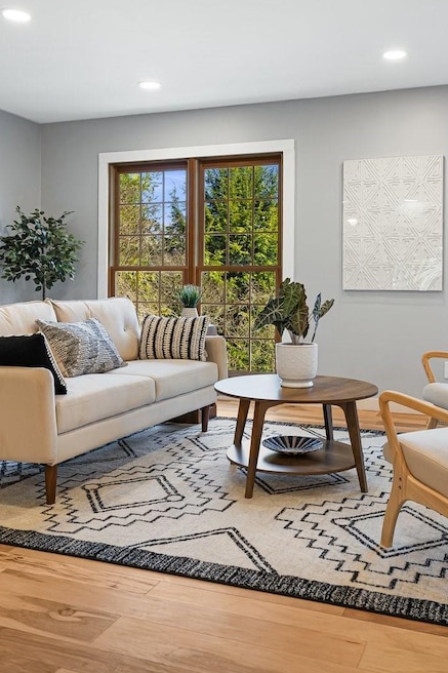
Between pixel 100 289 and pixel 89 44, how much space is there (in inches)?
100

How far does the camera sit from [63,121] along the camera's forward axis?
6449 mm

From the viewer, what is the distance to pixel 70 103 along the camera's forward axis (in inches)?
227

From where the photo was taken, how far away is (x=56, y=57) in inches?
181

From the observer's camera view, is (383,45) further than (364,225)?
No

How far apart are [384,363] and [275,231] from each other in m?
1.47

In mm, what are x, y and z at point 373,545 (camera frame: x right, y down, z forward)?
(581, 803, 2629)

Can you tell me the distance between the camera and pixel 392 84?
16.5ft

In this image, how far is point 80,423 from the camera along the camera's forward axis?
10.8 feet

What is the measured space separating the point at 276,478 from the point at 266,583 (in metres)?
1.26

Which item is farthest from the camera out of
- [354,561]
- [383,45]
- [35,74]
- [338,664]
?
[35,74]

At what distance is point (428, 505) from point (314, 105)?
4.00 meters

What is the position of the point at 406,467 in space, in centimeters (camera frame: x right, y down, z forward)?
(67, 48, 247)

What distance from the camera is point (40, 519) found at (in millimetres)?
2960

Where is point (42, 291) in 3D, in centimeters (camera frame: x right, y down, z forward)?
(-171, -43, 644)

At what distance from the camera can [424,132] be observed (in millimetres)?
5087

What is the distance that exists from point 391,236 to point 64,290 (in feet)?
10.5

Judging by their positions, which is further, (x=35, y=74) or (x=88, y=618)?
(x=35, y=74)

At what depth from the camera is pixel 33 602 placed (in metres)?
2.23

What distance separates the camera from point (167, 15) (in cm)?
382

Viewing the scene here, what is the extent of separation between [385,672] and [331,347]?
3.83 m

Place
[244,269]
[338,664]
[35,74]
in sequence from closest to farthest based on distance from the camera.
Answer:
1. [338,664]
2. [35,74]
3. [244,269]
